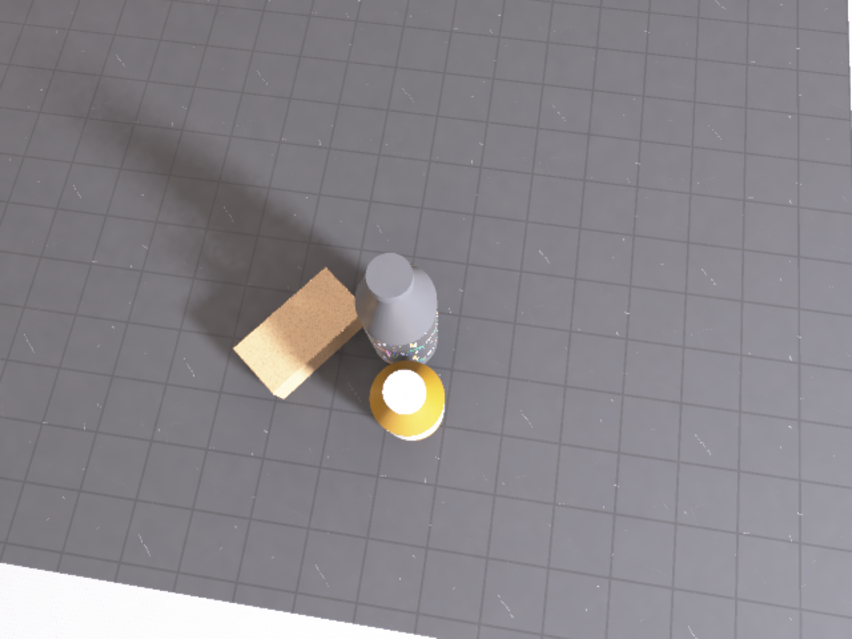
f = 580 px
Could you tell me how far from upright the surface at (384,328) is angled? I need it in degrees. 24 deg.
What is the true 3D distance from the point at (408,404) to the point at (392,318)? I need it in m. 0.062 m.
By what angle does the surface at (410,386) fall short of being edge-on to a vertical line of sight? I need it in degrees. 90 deg.
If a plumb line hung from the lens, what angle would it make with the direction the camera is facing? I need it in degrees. 14 deg.
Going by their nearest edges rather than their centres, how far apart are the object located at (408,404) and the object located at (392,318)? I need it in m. 0.007 m.
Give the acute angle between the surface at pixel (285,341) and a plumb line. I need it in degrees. 90 deg.
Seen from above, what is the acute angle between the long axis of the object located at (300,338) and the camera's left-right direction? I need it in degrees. 44 deg.
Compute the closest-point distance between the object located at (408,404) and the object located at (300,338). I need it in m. 0.059 m.
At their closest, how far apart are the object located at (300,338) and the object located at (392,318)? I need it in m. 0.008 m.
